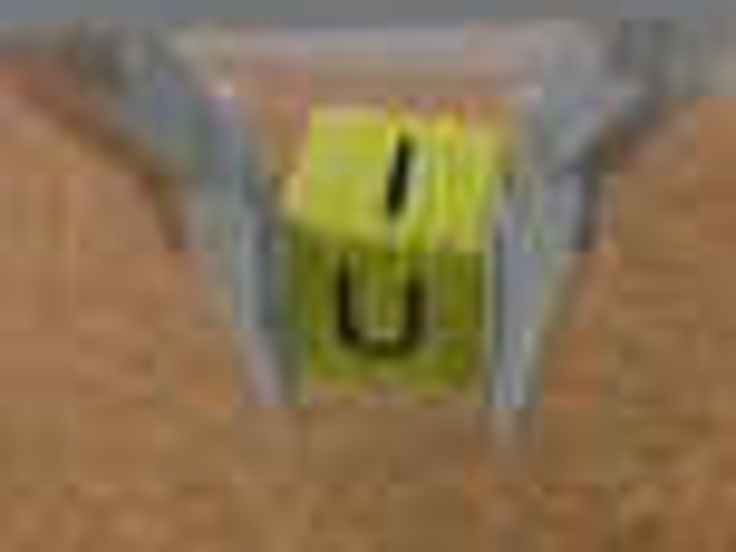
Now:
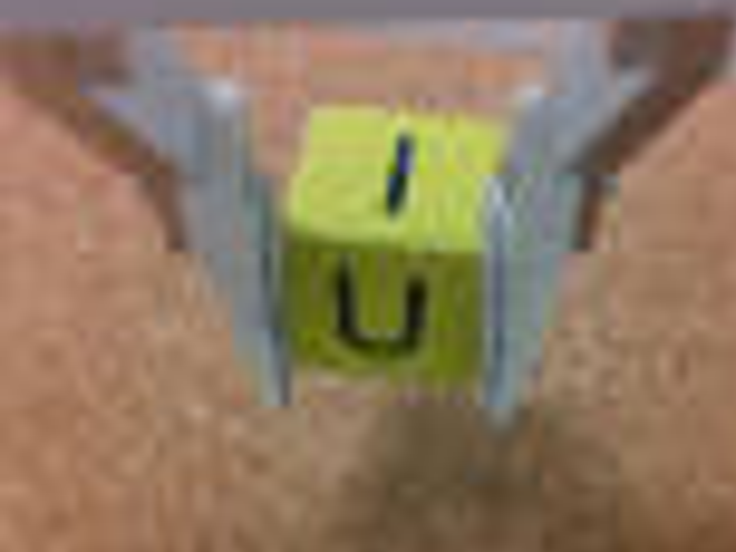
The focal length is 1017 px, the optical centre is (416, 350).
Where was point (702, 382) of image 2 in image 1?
hidden
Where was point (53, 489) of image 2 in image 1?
[18, 430]
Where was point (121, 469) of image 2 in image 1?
[61, 415]
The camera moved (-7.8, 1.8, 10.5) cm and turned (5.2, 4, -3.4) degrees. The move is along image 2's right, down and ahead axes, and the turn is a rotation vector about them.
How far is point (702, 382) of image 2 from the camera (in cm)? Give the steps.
Match in image 1: hidden, so can't triangulate
Depth ≈ 23.7 cm
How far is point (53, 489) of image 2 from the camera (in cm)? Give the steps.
Match in image 1: (18, 430)
Lens distortion: small
With the camera's turn undone = (18, 430) rotated by (-5.2, -4, 3.4) degrees = (-78, 501)
Disparity in x = -78 − 53 = -131 px
Pixels from centre = -78 − 416 = -494 px
Depth = (focal length × move right − pixels from centre × move ahead) ÷ disparity = (1017 × (-7.8) − (-494) × 10.5) ÷ (-131) = (-7932.6 − (-5187)) ÷ (-131) = -2745.6 ÷ (-131) = 21.0 cm
